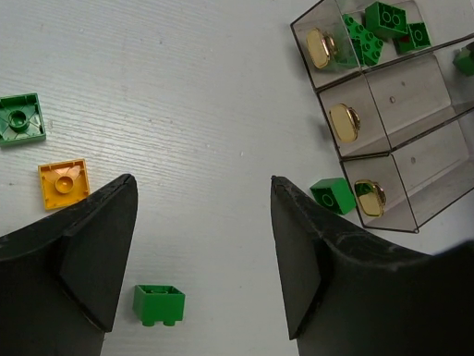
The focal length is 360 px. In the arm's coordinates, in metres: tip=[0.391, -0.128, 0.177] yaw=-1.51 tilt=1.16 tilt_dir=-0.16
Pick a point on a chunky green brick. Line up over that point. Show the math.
Chunky green brick: pixel (385, 19)
Where the gripper would land: (121, 203)
Error right in the picture ≈ 0.291 m
Error up in the picture ≈ 0.224 m
Picture right, in the arm's axes = (cos(yaw), sin(yaw)) = (cos(-1.51), sin(-1.51)) = (0.061, -0.998)
Picture up, in the arm's axes = (-sin(yaw), cos(yaw)) = (0.998, 0.061)
Move = error right × picture right + error up × picture up = 0.291 × (0.061, -0.998) + 0.224 × (0.998, 0.061) = (0.241, -0.277) m
Goal = tip + move = (0.391, -0.128) + (0.241, -0.277) = (0.632, -0.405) m
Distance to move = √(0.241² + (-0.277)²) = 0.367 m
Lined up before the move (within 0.02 m)? 0.367 ≥ 0.02, so no
